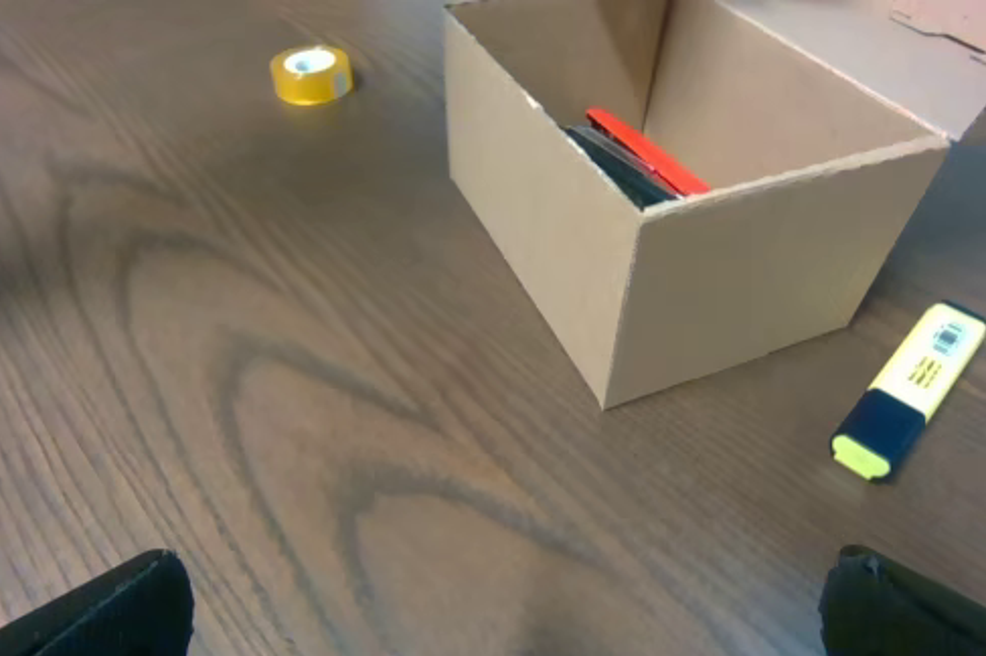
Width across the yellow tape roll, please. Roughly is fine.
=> 5 cm
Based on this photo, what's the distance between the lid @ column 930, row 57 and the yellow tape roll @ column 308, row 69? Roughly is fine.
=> 37 cm
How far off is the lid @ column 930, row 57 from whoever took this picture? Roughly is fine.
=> 33 cm
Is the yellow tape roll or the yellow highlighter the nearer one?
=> The yellow highlighter
